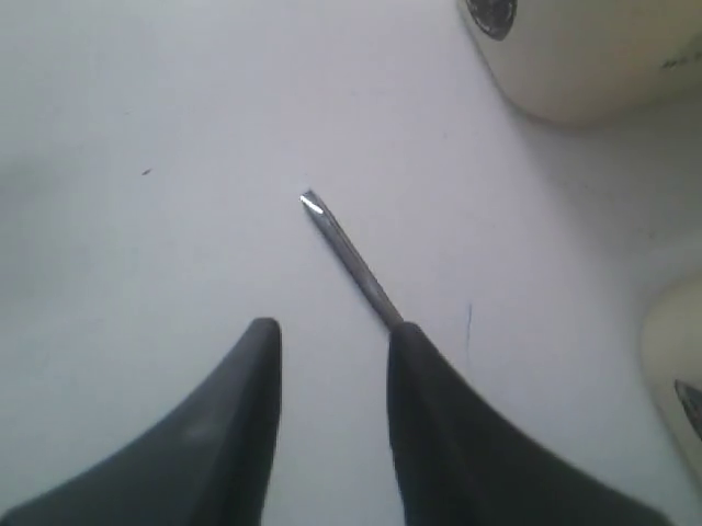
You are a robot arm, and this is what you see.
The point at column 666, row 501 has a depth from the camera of 28.6 centimeters.
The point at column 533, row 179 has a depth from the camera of 35.2 centimeters.
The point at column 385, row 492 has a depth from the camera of 28.0 centimeters.
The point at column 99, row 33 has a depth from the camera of 39.4 centimeters.
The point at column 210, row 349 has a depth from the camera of 30.4 centimeters.
